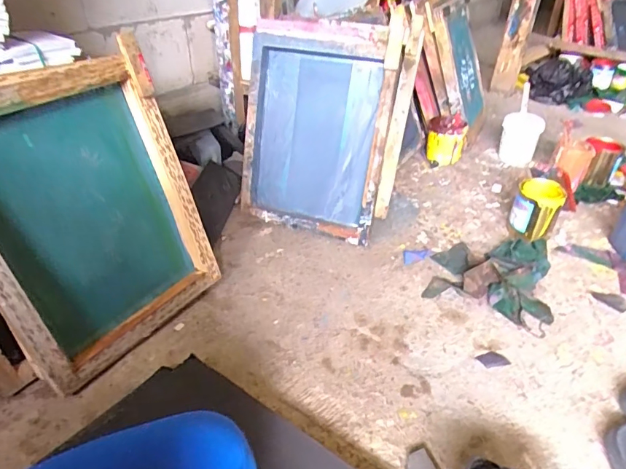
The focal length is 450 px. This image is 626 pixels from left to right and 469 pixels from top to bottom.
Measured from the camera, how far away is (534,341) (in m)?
0.86

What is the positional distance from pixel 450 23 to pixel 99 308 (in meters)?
1.23

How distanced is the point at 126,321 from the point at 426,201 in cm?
82.7

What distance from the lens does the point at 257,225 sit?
3.786ft

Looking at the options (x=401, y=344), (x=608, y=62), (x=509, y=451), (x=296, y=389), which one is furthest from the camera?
(x=608, y=62)

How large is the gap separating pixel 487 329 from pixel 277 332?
41.4 cm

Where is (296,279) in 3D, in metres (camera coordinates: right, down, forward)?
(-0.036, 0.101, 1.009)

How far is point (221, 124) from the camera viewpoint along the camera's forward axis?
134.2 cm

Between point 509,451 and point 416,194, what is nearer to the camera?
point 509,451

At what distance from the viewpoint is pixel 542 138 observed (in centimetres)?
149.5

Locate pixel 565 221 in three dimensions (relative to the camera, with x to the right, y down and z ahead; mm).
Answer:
(663, -35, 1176)

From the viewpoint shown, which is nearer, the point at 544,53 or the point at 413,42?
the point at 413,42

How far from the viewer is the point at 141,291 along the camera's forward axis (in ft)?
2.90

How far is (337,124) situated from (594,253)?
26.93 inches

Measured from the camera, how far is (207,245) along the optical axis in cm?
94.5

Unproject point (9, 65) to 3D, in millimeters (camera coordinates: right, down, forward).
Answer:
(-513, -286, 759)

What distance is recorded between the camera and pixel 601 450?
0.69 m

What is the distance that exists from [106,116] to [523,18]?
1.58 m

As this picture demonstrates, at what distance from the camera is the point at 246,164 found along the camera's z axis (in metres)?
1.16

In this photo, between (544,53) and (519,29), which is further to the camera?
(544,53)

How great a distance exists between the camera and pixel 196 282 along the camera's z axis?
92.9cm

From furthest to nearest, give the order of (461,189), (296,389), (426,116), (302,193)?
1. (426,116)
2. (461,189)
3. (302,193)
4. (296,389)

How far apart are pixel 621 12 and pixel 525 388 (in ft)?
6.26
